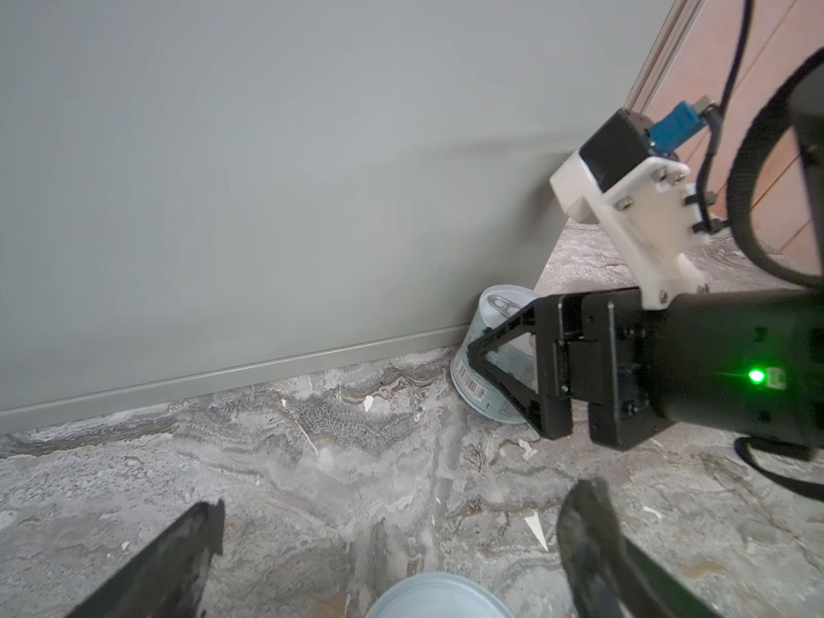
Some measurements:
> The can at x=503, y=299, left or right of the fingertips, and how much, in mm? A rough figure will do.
right: 91
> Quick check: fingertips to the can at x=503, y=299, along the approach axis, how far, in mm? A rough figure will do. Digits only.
173
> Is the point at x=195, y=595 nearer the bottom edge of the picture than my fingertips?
yes
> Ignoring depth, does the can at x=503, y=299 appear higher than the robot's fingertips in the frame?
yes
